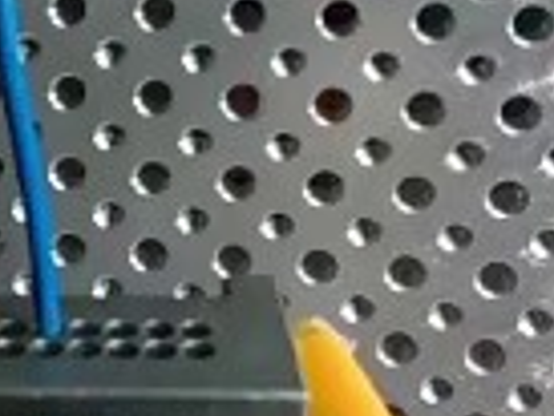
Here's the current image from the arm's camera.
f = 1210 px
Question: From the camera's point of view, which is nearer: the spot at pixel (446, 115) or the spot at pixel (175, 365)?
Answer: spot at pixel (175, 365)

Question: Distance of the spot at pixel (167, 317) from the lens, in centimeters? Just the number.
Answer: 12.0

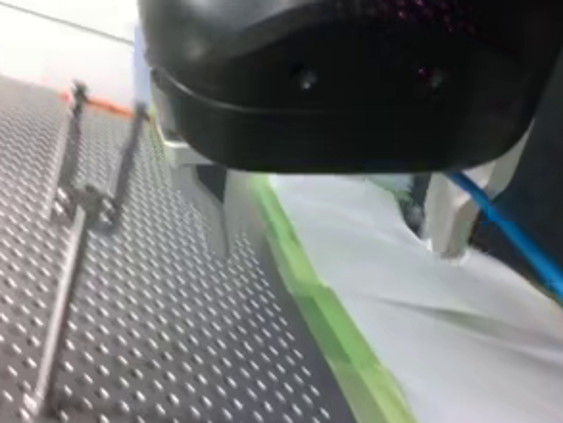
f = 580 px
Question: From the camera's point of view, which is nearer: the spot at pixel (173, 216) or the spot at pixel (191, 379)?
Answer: spot at pixel (191, 379)

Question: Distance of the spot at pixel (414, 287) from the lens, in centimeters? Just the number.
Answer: 64.0

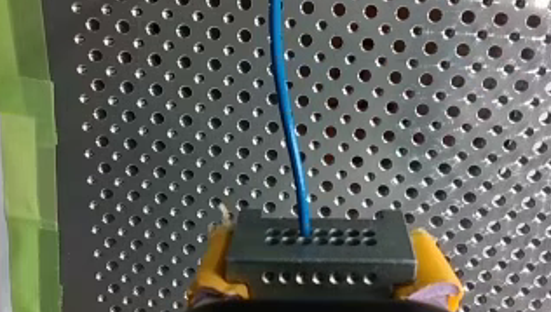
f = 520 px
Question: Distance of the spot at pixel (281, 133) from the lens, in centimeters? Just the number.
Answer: 36.2

